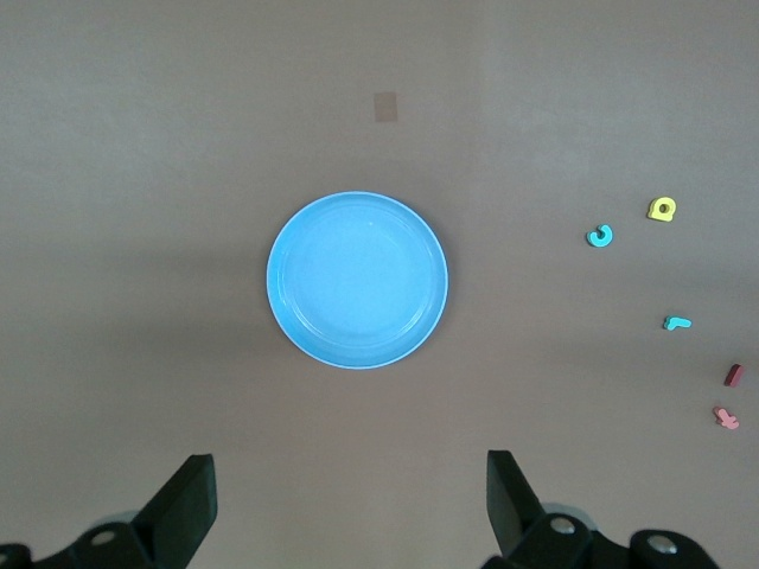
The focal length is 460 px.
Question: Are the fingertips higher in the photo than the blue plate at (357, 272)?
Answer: no

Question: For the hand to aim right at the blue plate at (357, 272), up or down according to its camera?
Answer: up

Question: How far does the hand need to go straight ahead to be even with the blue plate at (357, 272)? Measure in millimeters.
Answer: 363

